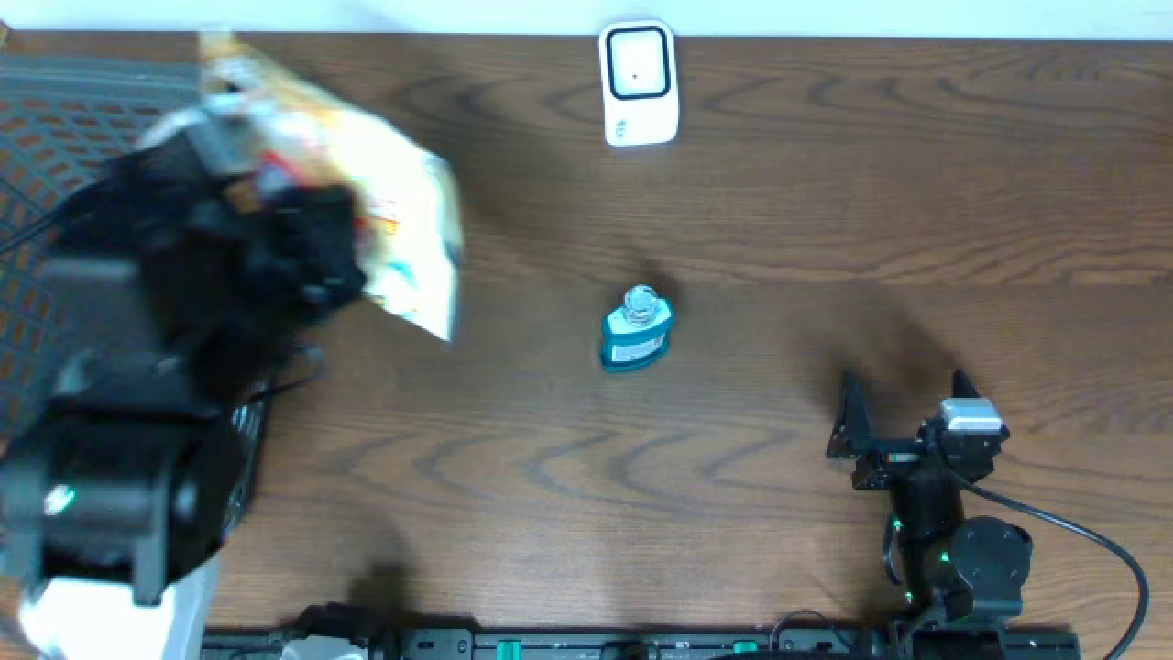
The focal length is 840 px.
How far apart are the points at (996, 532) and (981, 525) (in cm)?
1.1
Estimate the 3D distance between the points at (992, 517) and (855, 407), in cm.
14.8
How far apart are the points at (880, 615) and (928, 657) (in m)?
0.099
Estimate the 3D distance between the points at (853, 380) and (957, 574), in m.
0.199
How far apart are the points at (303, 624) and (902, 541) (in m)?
0.500
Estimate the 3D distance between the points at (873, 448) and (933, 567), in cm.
11.1
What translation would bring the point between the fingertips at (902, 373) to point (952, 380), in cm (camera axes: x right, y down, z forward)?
4.7, 0.7, 0.4
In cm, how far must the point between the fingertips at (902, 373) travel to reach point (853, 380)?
5.4
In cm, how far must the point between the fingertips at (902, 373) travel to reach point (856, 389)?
5.8
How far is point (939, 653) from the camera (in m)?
0.635
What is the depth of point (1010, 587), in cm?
58.6
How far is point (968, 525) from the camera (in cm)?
60.5
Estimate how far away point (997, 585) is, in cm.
58.7
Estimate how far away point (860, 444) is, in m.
0.699
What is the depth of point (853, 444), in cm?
69.9
